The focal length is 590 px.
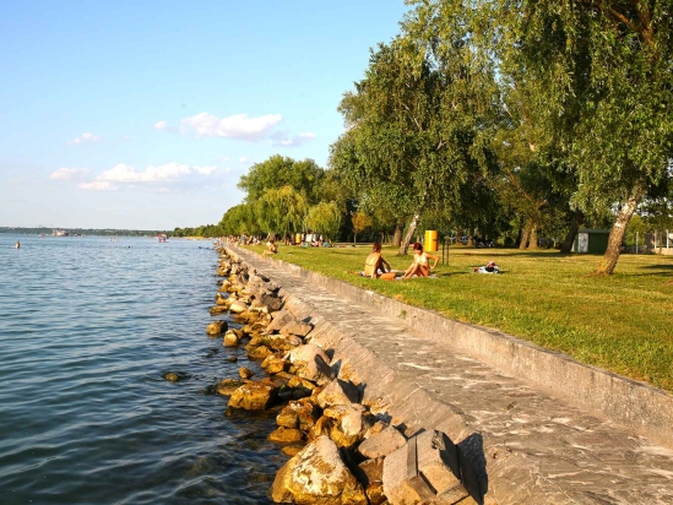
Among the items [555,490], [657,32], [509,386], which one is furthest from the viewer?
[657,32]

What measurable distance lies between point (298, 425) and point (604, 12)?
13776 millimetres

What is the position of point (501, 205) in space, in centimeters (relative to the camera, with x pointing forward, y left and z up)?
(4794, -1333, 380)

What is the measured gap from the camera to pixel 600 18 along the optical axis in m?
15.2

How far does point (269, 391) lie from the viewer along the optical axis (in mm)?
8911

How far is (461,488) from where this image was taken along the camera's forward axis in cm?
463

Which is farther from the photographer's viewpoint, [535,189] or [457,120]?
[535,189]

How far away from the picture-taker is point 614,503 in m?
4.15

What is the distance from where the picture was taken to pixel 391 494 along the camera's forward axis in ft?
16.2

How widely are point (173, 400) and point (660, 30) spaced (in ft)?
45.8

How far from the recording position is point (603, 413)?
6071 mm

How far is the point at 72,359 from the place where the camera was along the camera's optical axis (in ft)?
41.9

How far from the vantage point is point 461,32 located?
1651cm

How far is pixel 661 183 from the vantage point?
67.3ft

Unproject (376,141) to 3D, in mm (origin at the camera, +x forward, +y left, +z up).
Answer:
(32903, -2241, 6151)

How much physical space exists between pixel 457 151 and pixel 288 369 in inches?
973

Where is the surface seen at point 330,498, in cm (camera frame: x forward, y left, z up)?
(547, 6, -227)

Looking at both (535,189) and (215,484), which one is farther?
(535,189)

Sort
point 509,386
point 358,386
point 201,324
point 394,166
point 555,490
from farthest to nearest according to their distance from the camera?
point 394,166 → point 201,324 → point 358,386 → point 509,386 → point 555,490

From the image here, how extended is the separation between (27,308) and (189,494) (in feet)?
58.7

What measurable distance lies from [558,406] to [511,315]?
13.7 ft

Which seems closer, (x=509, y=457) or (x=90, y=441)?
(x=509, y=457)

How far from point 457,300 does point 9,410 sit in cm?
856
